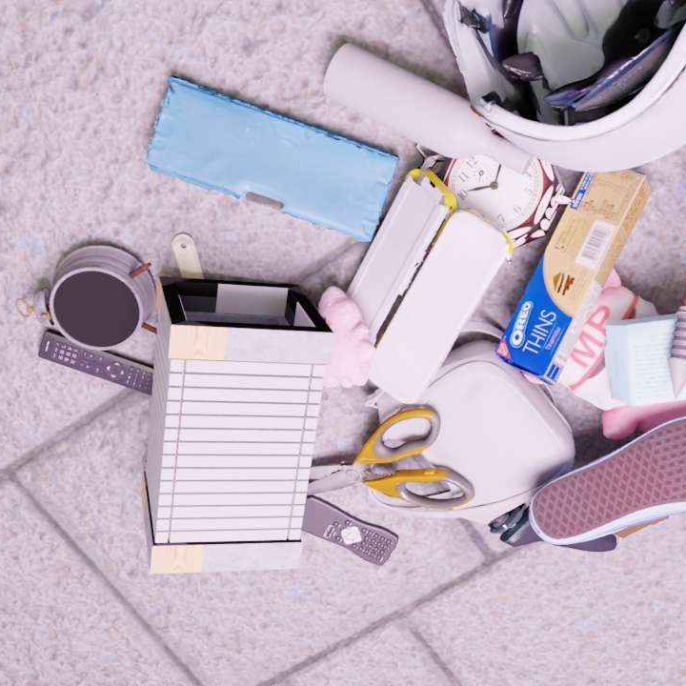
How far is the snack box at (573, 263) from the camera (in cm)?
81.4
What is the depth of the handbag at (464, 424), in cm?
92.2
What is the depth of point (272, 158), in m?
0.807
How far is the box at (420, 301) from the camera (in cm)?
82.6
